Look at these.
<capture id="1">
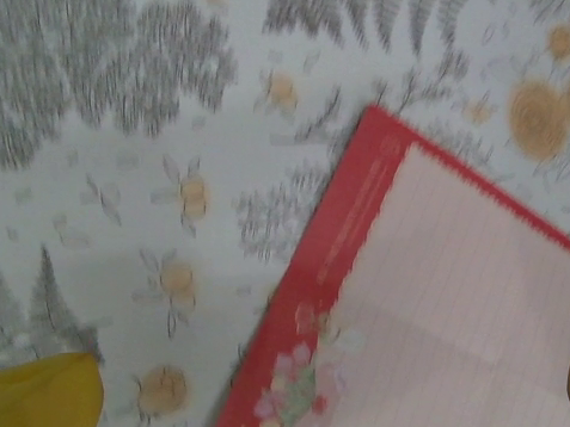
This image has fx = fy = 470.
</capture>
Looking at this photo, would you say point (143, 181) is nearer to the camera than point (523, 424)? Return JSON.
{"estimate": true}
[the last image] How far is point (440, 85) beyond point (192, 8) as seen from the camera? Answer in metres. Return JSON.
{"estimate_m": 0.034}
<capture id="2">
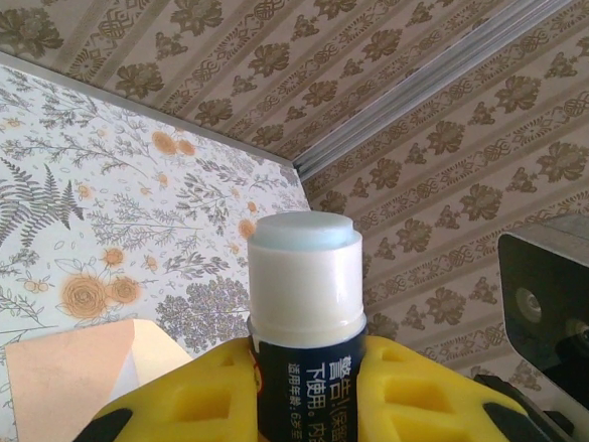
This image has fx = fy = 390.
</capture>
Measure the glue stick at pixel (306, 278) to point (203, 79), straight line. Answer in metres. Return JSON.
{"estimate_m": 0.593}
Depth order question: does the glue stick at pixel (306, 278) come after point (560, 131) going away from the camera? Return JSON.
{"estimate": false}
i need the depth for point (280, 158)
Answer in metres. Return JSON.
{"estimate_m": 0.853}
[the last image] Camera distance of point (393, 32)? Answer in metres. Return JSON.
{"estimate_m": 0.636}
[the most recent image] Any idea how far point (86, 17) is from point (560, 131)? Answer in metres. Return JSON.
{"estimate_m": 0.699}
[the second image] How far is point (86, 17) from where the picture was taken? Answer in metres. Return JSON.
{"estimate_m": 0.459}
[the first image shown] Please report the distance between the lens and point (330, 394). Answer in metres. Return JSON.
{"estimate_m": 0.208}
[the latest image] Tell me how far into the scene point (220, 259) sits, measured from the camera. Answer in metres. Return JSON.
{"estimate_m": 0.551}
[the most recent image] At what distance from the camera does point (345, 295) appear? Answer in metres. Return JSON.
{"estimate_m": 0.076}
